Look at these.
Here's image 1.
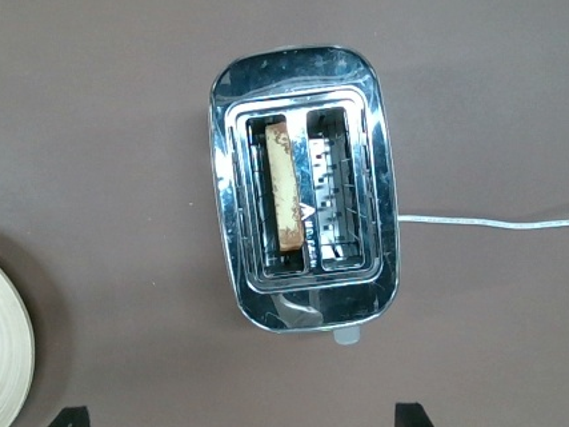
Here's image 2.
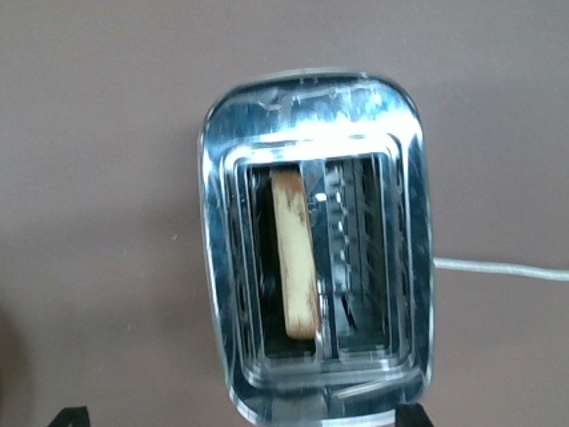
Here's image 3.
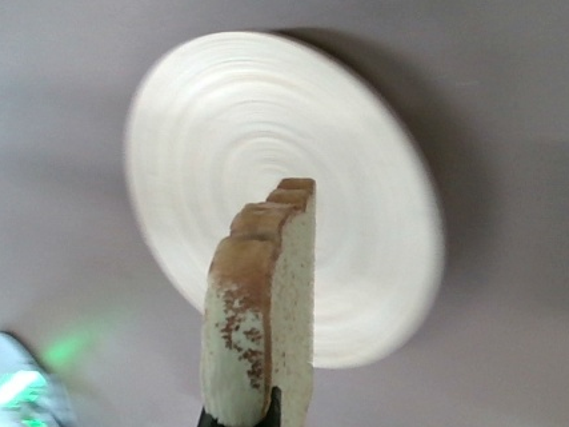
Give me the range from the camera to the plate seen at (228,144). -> The camera is 45.2 cm from the plate seen at (228,144).
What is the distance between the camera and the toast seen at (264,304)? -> I'd say 13.1 cm.
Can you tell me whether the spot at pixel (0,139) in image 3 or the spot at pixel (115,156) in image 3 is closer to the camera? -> That would be the spot at pixel (115,156) in image 3.
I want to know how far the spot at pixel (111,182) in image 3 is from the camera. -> About 60.2 cm.
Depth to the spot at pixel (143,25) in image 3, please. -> The spot at pixel (143,25) in image 3 sits about 47.6 cm away.
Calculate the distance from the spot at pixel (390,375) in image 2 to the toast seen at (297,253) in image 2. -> About 11.8 cm, straight-line.
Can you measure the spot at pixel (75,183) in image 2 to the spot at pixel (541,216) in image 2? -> Estimated: 47.7 cm.
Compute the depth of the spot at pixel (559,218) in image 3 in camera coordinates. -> Around 35.0 cm.
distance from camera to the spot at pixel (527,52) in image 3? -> That's 31.9 cm.
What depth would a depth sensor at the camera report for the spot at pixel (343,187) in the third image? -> About 39.6 cm from the camera.
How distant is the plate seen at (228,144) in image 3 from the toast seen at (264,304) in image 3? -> Estimated: 33.4 cm.
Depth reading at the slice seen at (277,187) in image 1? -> Looks like 45.1 cm.
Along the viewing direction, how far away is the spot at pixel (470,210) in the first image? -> I'd estimate 62.3 cm.
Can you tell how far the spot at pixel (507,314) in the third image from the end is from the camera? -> Somewhere near 63.0 cm.
